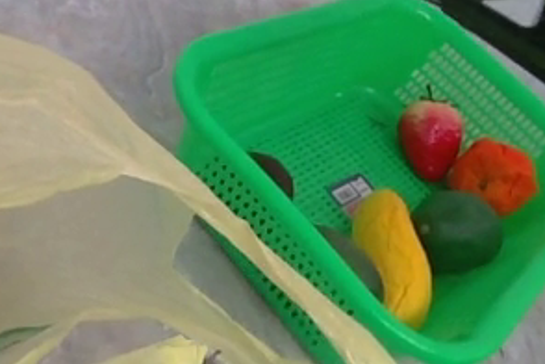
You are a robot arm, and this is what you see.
(1) As the image shows it, is the red fruit seen at (429, 123) left or right of the green plastic basket seen at (310, 86)?
Solution: right
(2) Fingers open to 1.8 inches. Is the red fruit seen at (429, 123) too wide for them? (Y/N)
Solution: Y.
